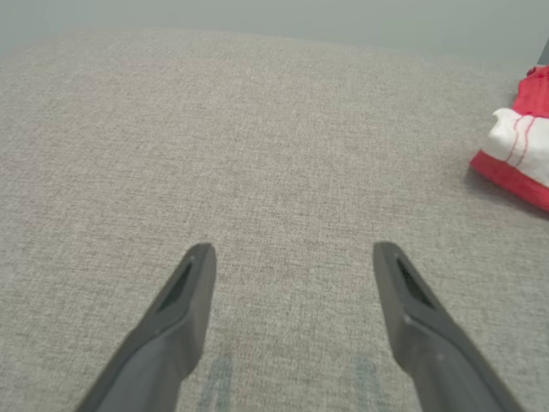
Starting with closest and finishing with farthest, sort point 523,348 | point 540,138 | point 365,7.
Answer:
1. point 523,348
2. point 540,138
3. point 365,7

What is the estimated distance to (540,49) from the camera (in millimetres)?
601

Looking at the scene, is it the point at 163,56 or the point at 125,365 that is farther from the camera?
the point at 163,56

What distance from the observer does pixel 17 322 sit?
0.482 feet

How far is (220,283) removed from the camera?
155mm

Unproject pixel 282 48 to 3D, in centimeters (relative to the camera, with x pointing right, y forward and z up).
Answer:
(0.7, 34.3, 13.3)

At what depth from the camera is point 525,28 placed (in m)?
0.586

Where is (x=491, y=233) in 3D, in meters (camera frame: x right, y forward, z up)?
(0.097, 0.171, -0.013)

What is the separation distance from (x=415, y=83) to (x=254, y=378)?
245 millimetres

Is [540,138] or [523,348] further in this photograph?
[540,138]

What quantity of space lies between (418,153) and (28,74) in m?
0.285

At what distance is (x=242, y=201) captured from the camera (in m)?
0.188

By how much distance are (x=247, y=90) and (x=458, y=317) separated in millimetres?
198

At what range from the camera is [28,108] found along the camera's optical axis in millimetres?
263

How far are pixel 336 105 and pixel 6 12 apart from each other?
2.375 ft

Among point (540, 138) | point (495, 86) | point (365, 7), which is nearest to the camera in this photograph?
point (540, 138)

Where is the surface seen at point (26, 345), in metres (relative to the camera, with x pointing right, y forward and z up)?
(-0.086, 0.140, -0.049)

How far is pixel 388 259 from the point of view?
3.70 inches

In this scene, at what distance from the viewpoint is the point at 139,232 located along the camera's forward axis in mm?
175

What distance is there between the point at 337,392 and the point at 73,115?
222 millimetres

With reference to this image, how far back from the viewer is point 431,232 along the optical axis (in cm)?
17.2

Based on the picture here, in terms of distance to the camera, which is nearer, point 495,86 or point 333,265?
point 333,265

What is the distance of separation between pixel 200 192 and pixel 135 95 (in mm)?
116
